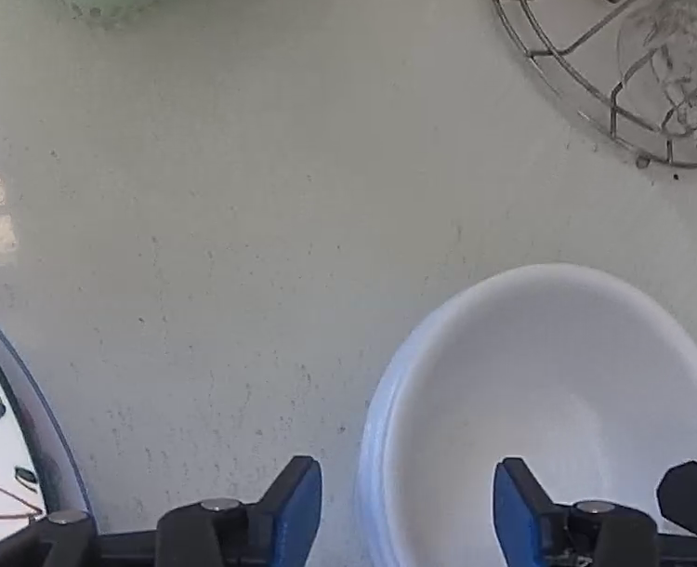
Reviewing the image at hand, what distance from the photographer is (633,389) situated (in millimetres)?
197

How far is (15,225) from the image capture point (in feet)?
0.66

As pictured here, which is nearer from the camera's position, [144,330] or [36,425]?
[36,425]

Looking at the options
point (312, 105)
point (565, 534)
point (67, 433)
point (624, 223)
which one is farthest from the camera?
point (624, 223)

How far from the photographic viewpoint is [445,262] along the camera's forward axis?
245mm

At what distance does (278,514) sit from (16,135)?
0.17 meters

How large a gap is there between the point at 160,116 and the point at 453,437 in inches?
5.59

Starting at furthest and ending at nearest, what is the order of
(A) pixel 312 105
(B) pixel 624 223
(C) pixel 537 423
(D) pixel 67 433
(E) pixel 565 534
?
(B) pixel 624 223, (A) pixel 312 105, (C) pixel 537 423, (D) pixel 67 433, (E) pixel 565 534

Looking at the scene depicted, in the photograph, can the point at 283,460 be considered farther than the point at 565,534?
Yes

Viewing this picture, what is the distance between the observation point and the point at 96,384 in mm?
193

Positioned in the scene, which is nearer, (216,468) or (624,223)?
(216,468)

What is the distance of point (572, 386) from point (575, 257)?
7.8cm

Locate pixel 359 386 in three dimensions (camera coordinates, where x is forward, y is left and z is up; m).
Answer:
(0.219, -0.003, -0.032)

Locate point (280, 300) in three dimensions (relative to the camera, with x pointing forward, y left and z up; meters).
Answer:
(0.221, 0.022, -0.005)

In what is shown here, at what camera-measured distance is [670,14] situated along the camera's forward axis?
0.24m

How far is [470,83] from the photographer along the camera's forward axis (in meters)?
0.28

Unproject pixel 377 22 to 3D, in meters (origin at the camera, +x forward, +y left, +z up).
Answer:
(0.274, -0.011, 0.107)

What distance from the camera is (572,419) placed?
207mm

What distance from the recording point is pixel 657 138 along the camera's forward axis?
30.6 cm

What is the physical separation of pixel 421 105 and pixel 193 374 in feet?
0.45

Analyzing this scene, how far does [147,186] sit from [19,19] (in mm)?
87

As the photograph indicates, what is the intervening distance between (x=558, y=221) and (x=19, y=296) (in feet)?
0.65

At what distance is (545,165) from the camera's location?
277 millimetres
